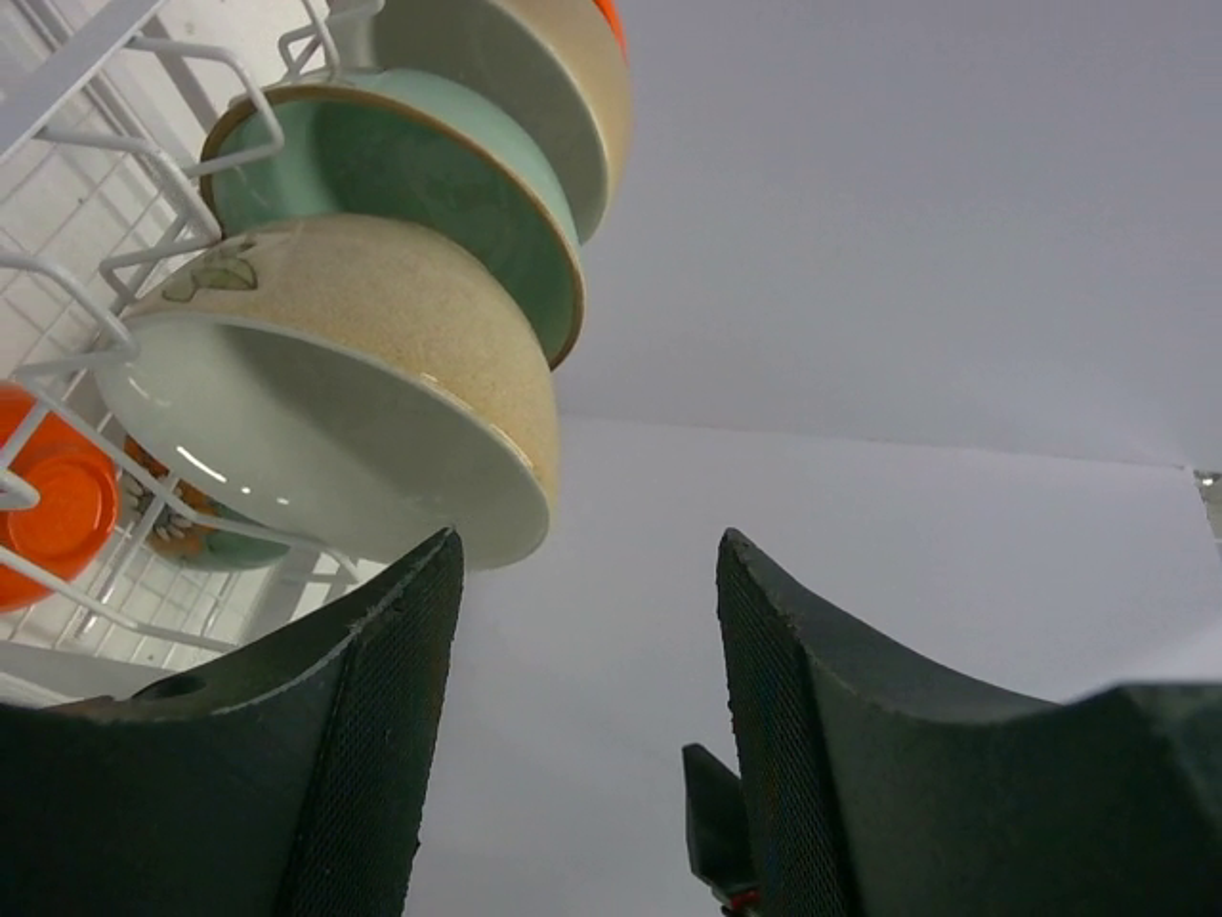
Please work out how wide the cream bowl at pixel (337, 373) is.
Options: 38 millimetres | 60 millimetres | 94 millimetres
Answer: 94 millimetres
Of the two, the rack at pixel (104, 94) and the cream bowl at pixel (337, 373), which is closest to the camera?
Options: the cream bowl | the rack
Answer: the cream bowl
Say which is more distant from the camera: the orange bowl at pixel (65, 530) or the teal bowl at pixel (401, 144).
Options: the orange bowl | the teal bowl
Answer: the orange bowl
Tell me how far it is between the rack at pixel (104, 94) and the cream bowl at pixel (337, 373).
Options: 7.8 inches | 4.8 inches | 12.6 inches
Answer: 12.6 inches
